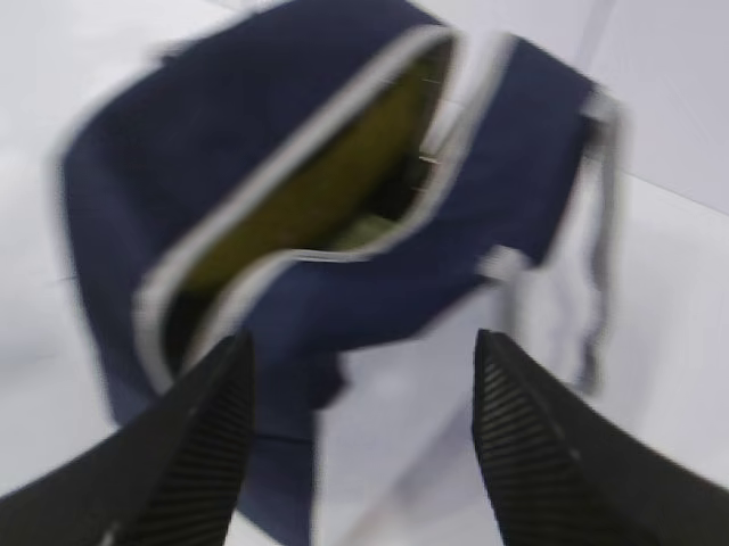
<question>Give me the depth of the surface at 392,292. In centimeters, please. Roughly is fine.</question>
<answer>About 18 cm from the camera.</answer>
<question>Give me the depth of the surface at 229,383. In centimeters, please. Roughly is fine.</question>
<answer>Somewhere near 10 cm.</answer>
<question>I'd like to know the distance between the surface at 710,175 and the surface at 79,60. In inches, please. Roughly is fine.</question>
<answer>25 in</answer>
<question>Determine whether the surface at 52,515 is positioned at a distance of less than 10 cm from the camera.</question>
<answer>yes</answer>
